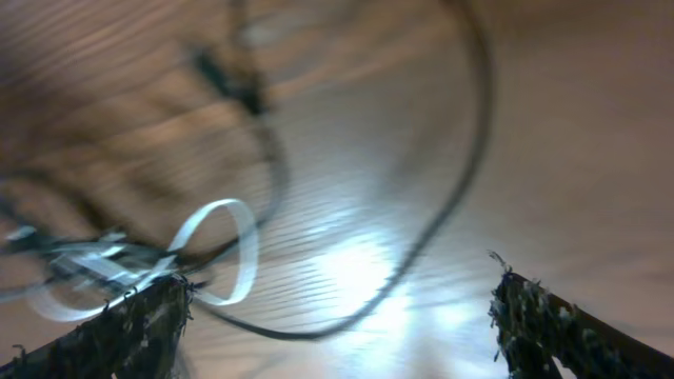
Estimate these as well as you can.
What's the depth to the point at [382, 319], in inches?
The depth is 9.8 inches.

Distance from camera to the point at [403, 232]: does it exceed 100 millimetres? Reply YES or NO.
YES.

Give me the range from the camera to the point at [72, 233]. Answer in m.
Around 0.269 metres.

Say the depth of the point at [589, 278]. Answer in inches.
Depth: 8.5 inches.

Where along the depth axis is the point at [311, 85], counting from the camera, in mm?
Roughly 206 millimetres from the viewpoint.

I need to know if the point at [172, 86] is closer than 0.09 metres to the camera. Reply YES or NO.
NO.

